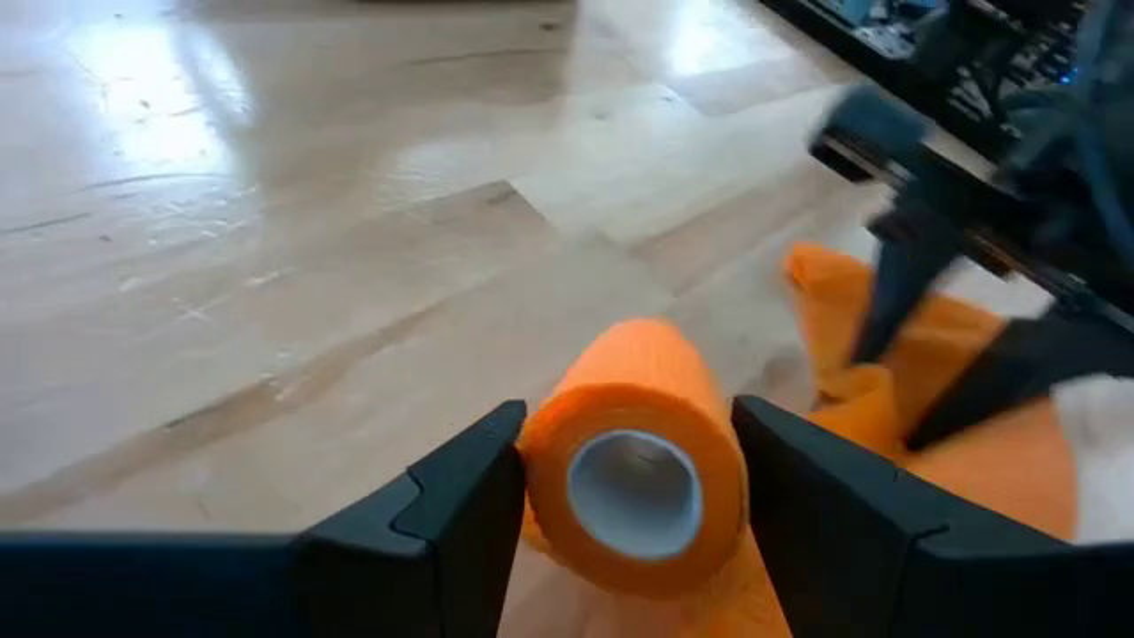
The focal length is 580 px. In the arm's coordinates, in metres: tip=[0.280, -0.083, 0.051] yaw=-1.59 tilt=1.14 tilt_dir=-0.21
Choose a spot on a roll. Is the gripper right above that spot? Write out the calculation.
Roll: at (631, 465)
Going straight down, the gripper lands at: (517, 545)
Error right in the picture ≈ -0.005 m (measured in the arm's xy plane; from this camera angle, the point appears right of the landing spot)
Error up in the picture ≈ -0.014 m (measured in the arm's xy plane; from this camera angle, the point appears above the landing spot)
Picture right, in the arm's axes = (cos(yaw), sin(yaw)) = (cos(-1.59), sin(-1.59)) = (-0.019, -1.000)
Picture up, in the arm's axes = (-sin(yaw), cos(yaw)) = (1.000, -0.019)
Move = error right × picture right + error up × picture up = -0.005 × (-0.019, -1.000) + (-0.014) × (1.000, -0.019) = (-0.014, 0.005) m
New position = tip + move = (0.280, -0.083) + (-0.014, 0.005) = (0.266, -0.078) m
Distance to move = √((-0.014)² + 0.005²) = 0.015 m
Lined up (within 0.02 m)? 0.015 < 0.02, so yes
